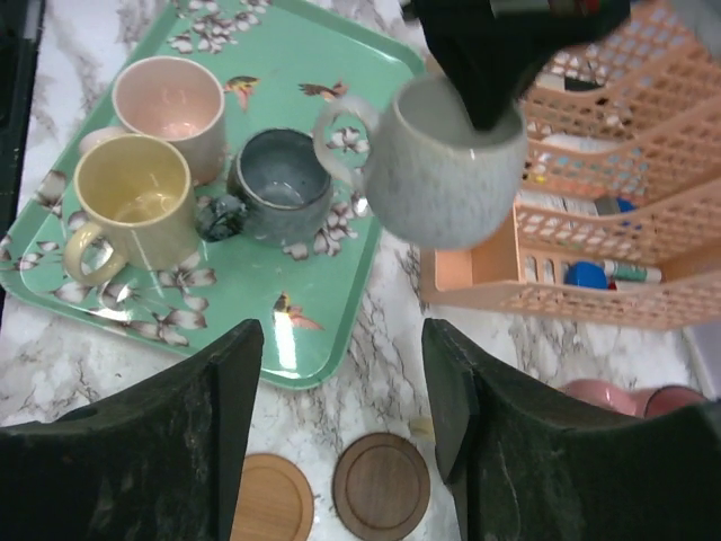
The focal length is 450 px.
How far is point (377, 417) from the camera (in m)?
0.415
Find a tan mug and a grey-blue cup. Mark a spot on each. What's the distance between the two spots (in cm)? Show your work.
Tan mug: pixel (131, 180), depth ~ 37.8 cm
Grey-blue cup: pixel (284, 213), depth ~ 36.5 cm
Difference across the image ~ 13.8 cm
Depth difference = 37.8 - 36.5 = 1.3 cm
Total distance = sqrt(difference across the image**2 + depth difference**2) = sqrt(13.8**2 + 1.3**2) = 13.9 cm
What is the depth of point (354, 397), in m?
0.415
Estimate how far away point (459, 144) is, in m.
0.299
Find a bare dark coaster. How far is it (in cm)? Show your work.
Pixel: (381, 481)
Edges: (332, 486), (429, 486)
Span in the image = 429 - 332 = 97 px
True span ~ 8.9 cm
Depth = focal length * true span / span in the image = 450 * 8.9 / 97 = 41.3 cm
